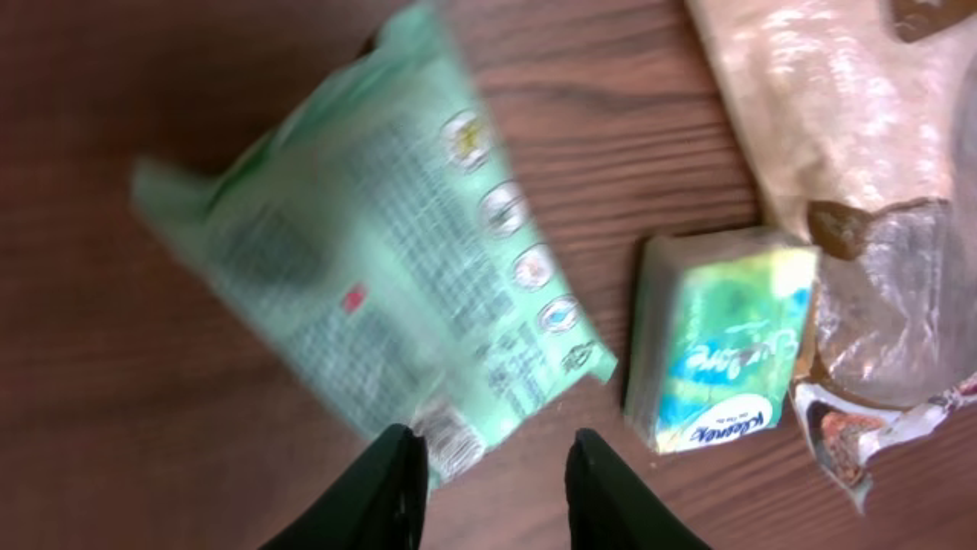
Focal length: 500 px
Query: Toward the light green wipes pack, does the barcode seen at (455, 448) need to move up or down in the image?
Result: up
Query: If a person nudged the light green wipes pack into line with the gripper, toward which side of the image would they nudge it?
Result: right
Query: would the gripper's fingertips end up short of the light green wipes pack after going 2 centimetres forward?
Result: Yes.
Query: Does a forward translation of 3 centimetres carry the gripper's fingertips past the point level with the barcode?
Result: No.
